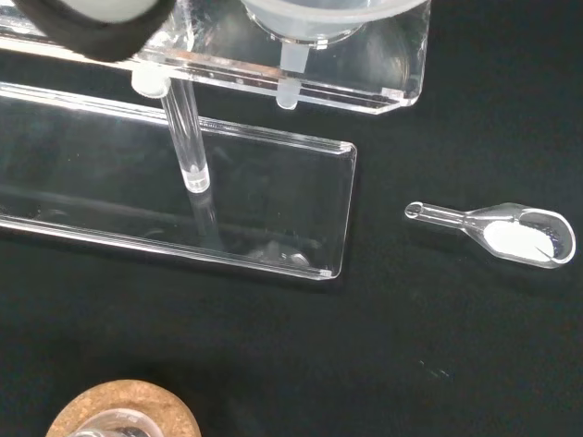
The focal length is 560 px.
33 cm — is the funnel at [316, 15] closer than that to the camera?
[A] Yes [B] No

A

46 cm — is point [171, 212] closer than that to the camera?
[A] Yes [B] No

A

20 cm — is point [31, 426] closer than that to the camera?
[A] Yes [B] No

B

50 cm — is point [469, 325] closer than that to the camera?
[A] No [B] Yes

B

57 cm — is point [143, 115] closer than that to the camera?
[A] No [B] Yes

B

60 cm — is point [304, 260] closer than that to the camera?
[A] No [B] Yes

B

